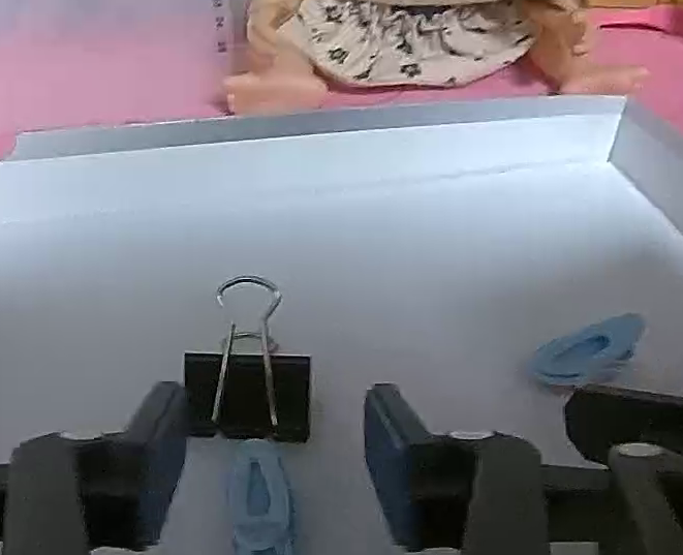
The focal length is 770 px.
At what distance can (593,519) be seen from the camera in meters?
0.094

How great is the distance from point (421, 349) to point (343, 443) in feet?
0.142

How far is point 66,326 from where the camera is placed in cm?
21.8

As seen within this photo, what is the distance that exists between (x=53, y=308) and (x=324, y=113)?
0.397 ft

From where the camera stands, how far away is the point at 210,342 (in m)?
0.221

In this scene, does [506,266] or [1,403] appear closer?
[1,403]

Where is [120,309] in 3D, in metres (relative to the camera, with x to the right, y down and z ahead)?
(-0.067, 0.010, 0.227)

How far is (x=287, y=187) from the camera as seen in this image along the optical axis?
0.281 m

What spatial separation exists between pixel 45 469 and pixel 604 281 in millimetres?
217

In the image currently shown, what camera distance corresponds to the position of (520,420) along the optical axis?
0.210m

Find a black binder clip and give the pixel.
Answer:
(249, 391)

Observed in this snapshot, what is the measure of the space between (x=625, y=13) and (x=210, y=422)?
433 millimetres

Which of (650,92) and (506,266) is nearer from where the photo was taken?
(506,266)

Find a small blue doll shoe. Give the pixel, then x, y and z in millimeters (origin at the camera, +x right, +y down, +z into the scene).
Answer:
(265, 515), at (-17, 54, 170)

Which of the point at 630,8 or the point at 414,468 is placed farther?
the point at 630,8

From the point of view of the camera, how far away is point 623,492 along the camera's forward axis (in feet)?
0.285

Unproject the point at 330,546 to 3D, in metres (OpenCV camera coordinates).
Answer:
(-0.002, 0.063, 0.174)

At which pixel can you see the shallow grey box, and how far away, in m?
(265, 153), 0.275 m

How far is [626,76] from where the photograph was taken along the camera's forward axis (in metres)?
0.365

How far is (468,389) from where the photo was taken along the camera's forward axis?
217mm
